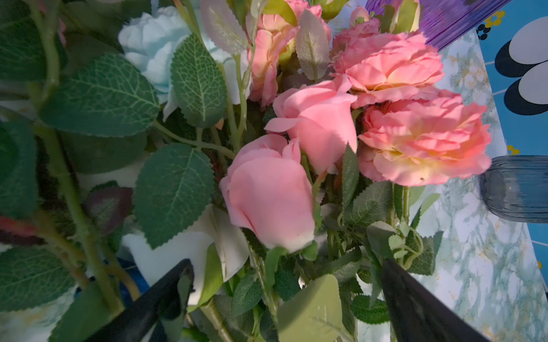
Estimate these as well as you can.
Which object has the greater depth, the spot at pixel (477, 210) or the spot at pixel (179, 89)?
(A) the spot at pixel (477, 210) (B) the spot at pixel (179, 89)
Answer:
(A) the spot at pixel (477, 210)
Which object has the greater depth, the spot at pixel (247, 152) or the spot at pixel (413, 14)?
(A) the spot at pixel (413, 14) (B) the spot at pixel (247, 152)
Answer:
(A) the spot at pixel (413, 14)
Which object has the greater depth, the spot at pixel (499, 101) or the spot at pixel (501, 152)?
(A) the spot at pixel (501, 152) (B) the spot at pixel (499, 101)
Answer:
(B) the spot at pixel (499, 101)
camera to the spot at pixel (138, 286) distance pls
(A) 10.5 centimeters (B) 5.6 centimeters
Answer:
(A) 10.5 centimeters
